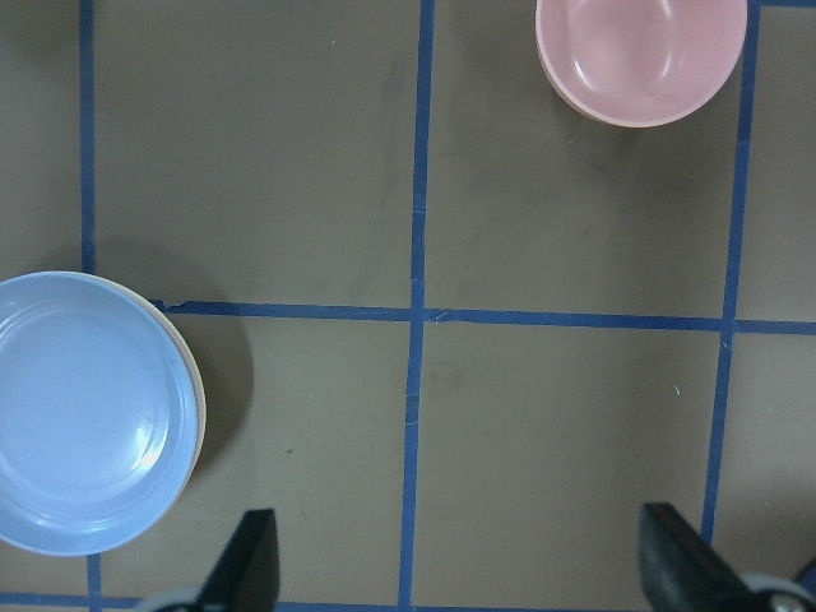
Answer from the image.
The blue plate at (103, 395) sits 37.4 cm from the gripper's fingertips.
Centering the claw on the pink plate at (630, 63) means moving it 14.6 cm right and 20.3 cm up.
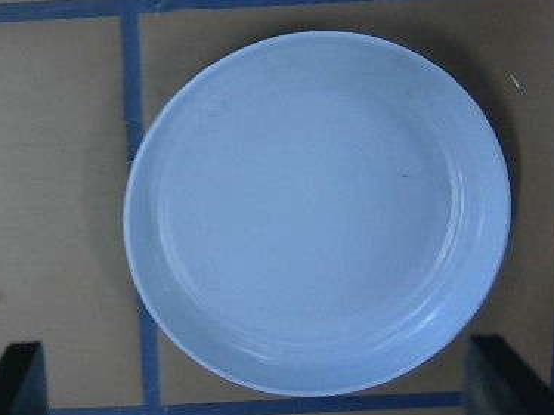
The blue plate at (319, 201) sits 19.4 cm from the gripper's fingertips.
